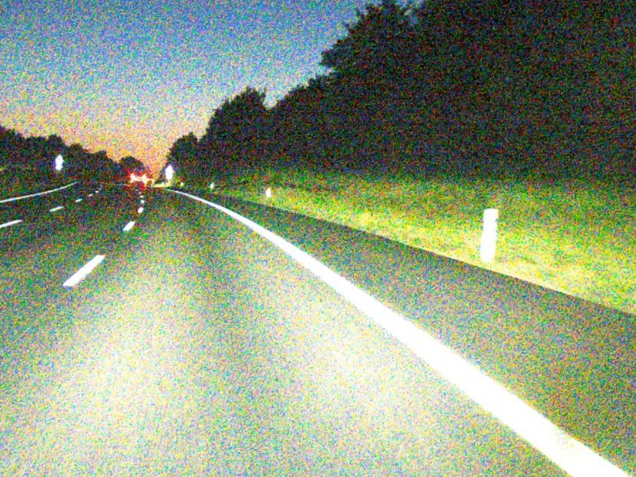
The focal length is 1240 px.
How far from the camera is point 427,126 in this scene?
5047 cm

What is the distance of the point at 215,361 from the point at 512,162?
91.0ft

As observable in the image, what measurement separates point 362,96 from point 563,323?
61.0m

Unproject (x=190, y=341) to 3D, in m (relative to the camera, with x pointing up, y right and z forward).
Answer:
(-0.93, -1.21, 11.78)

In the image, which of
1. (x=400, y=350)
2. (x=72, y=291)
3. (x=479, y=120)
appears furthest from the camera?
(x=479, y=120)

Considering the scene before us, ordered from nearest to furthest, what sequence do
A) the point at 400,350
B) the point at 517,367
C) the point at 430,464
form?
1. the point at 430,464
2. the point at 517,367
3. the point at 400,350

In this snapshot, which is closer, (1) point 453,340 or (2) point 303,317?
(1) point 453,340

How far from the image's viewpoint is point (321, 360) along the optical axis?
1060 cm

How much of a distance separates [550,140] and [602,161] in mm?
3810

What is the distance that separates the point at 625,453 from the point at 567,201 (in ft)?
76.6

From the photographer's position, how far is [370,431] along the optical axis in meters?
7.73

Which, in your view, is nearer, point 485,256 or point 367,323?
point 367,323

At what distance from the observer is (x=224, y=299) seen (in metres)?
15.6

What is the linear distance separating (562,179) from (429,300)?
1664 cm

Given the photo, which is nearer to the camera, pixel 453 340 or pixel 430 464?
pixel 430 464

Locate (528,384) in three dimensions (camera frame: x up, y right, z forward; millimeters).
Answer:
(-1037, 1568, 9449)

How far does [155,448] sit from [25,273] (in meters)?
12.9

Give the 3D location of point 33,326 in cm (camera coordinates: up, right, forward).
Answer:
(-86, -292, 1264)

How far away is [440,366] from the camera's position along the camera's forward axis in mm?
10188

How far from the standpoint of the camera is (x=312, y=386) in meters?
9.24

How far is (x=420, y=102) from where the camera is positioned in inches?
2044

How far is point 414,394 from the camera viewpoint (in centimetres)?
896

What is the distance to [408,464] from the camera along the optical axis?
22.3 ft
